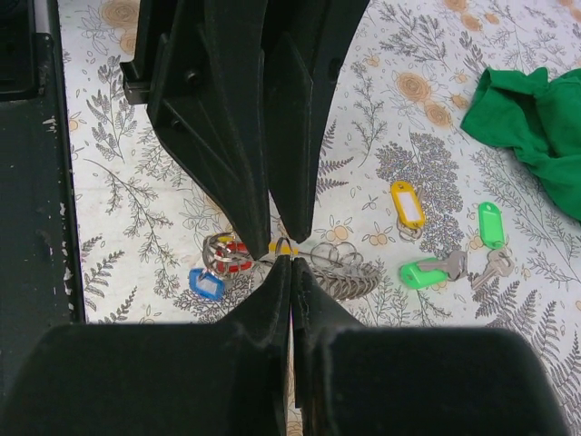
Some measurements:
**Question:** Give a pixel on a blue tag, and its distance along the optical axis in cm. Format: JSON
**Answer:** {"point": [204, 283], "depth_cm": 25}

